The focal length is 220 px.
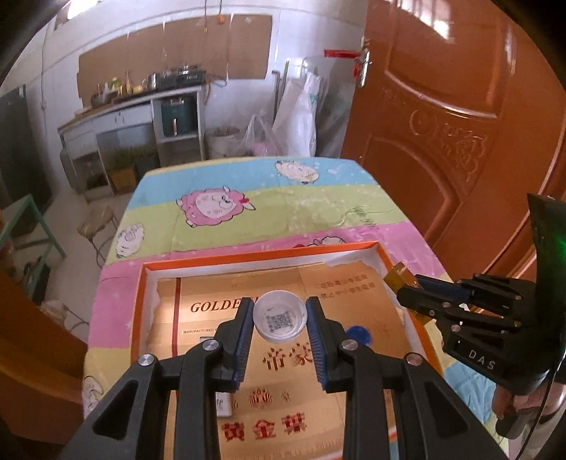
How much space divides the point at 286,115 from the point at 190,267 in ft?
4.289

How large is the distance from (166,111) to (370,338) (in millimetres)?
1676

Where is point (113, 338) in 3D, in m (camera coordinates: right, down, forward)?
(-0.191, 0.103, 0.175)

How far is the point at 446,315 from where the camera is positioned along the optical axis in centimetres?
11.2

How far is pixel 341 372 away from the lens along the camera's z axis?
6.9cm

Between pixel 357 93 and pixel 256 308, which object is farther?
pixel 357 93

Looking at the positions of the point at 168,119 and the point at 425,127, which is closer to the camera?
the point at 425,127

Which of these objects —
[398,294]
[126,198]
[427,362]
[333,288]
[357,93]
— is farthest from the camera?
[126,198]

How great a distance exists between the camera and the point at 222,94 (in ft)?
4.670

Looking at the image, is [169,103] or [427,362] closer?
[427,362]

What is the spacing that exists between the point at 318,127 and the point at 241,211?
1362 mm

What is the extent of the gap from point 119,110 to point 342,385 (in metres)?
1.683

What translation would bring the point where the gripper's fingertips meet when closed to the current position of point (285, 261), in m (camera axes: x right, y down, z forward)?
(0.006, -0.018, 0.129)

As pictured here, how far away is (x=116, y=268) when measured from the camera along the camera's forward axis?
23.9 cm

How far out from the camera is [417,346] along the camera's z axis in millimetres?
193

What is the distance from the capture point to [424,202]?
57.0 centimetres

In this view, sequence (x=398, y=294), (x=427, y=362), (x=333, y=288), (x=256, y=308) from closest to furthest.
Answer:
1. (x=427, y=362)
2. (x=256, y=308)
3. (x=398, y=294)
4. (x=333, y=288)

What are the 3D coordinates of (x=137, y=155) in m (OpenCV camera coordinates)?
(-1.172, -0.750, 1.371)

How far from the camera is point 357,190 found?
42.2 centimetres

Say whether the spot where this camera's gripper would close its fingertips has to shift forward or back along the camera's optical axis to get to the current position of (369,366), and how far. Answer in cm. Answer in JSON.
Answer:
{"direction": "back", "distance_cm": 6.5}

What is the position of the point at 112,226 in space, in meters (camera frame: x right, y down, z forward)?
(-1.140, -0.141, 1.141)

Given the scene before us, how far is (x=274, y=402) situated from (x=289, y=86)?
5.327 ft

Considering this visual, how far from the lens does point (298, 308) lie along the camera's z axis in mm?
119

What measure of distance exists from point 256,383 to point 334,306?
0.118m

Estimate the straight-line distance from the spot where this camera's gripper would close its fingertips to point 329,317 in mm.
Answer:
115

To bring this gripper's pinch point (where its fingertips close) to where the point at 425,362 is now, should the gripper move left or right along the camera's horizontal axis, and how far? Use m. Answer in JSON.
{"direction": "right", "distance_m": 0.055}

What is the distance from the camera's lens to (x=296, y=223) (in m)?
0.329
